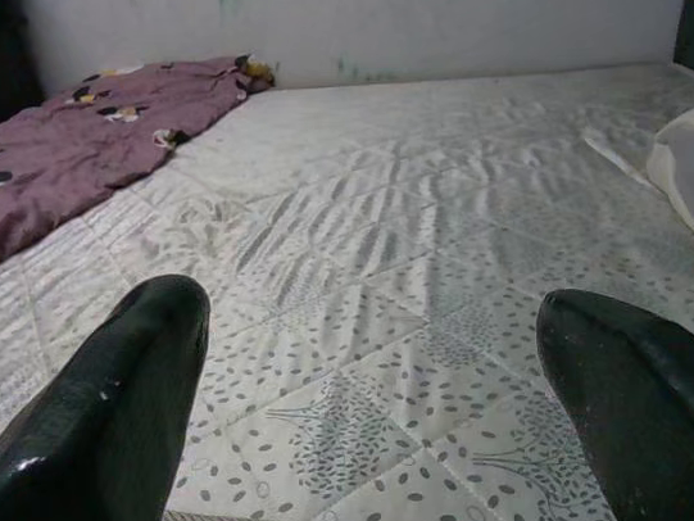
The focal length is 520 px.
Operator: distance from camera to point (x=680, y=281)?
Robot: Depth: 474 millimeters.
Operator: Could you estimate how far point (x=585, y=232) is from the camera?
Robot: Roughly 576 millimeters.
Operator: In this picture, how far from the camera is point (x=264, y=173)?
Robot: Depth: 853 millimeters.
